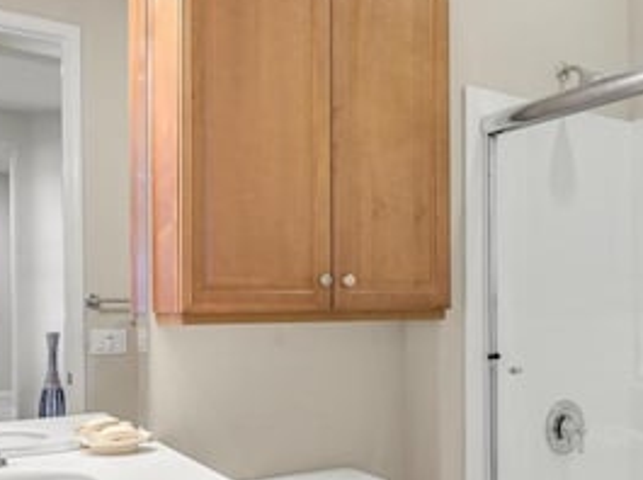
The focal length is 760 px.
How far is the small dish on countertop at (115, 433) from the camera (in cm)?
171.5
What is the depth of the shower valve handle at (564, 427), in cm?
234.2
